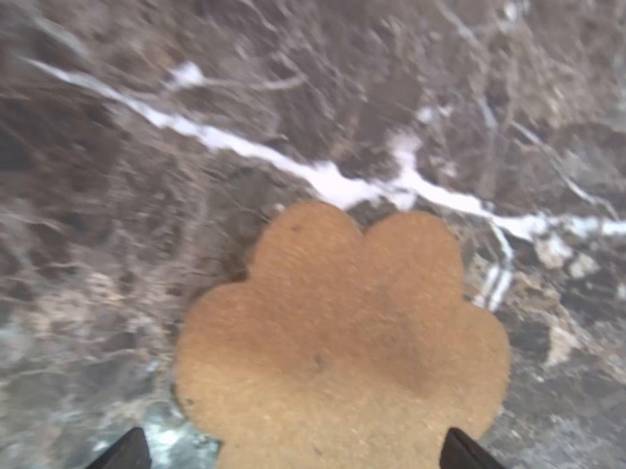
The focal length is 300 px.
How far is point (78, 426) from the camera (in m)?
0.11
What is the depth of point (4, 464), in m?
0.11
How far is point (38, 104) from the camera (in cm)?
9.5
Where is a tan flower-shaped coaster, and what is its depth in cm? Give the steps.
Location: (339, 367)
Edges: (174, 372), (509, 372)
Size in the image = 509 - 174 = 335 px
True size ≈ 11.8 cm
Distance = focal length · true size / size in the image = 300 · 11.8 / 335 = 10.6 cm
